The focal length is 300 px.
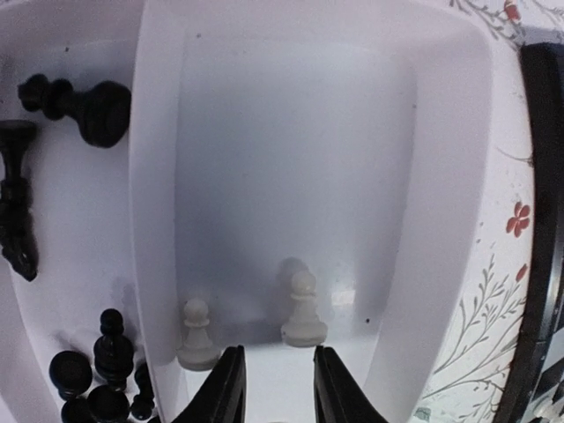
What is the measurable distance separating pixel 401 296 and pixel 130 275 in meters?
0.098

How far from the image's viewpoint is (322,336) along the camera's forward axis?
0.321ft

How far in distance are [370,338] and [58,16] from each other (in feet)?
0.571

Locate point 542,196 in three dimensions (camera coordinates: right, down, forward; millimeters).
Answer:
(117, -4, 98)

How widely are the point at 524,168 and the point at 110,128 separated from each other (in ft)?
0.510

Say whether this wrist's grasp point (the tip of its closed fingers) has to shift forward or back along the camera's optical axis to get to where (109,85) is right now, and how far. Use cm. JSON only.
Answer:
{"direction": "back", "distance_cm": 2.2}

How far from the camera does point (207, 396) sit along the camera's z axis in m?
0.064

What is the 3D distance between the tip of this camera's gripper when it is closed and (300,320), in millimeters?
15

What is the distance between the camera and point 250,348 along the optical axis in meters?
0.103

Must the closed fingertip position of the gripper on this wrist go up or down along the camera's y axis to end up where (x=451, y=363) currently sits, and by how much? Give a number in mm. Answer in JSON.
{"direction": "down", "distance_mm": 26}

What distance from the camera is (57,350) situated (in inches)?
3.85

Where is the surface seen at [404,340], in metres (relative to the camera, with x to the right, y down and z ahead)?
(0.048, 0.051, 0.101)

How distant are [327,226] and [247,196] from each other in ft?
0.090

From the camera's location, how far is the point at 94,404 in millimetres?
90

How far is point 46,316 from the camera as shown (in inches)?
3.72

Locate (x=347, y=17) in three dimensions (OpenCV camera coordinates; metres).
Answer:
(0.021, -0.060, 0.080)

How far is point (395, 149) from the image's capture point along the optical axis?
9.4 centimetres

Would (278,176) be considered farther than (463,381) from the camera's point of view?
No

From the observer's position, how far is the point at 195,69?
8.4 centimetres

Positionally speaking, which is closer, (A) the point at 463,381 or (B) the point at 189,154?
(B) the point at 189,154

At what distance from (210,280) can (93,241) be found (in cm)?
4.4

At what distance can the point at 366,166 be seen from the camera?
0.094 m

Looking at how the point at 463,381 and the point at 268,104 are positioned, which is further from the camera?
the point at 463,381

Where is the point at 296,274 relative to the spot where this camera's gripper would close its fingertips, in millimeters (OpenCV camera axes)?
(5, -29, 5)
